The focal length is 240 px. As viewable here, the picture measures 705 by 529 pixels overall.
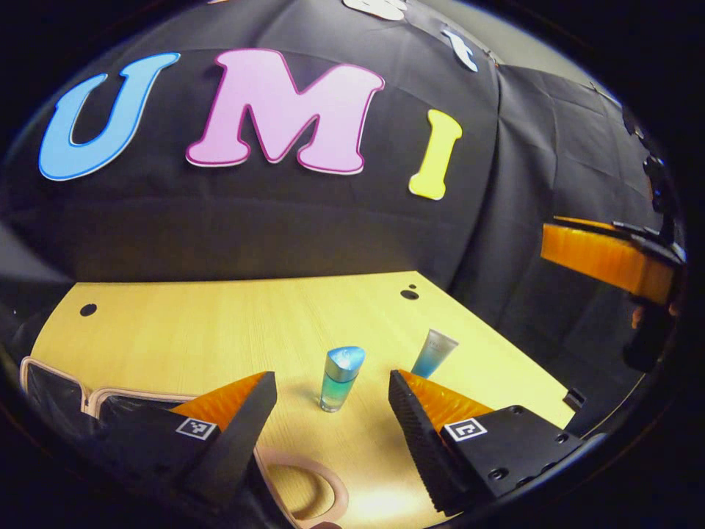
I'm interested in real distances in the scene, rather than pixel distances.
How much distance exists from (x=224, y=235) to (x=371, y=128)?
42.1cm

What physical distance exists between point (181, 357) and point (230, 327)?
12.4cm

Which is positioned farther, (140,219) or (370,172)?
(370,172)

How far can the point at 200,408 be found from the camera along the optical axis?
0.08 meters

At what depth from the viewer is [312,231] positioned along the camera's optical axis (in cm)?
54.9

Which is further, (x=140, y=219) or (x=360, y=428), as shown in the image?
(x=140, y=219)

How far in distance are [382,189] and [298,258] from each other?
28.6 centimetres

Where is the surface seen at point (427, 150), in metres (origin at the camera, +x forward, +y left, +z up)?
(0.551, -0.207, 0.347)

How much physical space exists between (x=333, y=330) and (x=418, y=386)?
0.36 meters

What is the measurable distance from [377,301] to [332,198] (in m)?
0.31

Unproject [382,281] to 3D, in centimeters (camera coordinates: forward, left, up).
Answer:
(70.9, -9.1, -5.6)

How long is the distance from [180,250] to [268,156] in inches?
11.75

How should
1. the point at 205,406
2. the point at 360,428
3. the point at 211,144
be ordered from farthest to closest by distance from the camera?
1. the point at 211,144
2. the point at 360,428
3. the point at 205,406

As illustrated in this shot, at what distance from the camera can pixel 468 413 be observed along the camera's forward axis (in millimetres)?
79

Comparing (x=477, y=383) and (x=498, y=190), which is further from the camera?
(x=498, y=190)

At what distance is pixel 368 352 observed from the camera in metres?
0.42

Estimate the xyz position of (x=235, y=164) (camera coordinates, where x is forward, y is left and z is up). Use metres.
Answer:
(0.369, 0.216, 0.216)

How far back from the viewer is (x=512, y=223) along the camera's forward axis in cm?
73.5

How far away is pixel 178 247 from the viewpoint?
0.42 metres

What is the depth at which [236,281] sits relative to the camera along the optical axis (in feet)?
1.79

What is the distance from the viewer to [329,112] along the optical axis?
0.39m

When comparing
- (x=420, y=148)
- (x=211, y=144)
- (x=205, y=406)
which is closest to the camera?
(x=205, y=406)

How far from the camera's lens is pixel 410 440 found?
0.08 metres
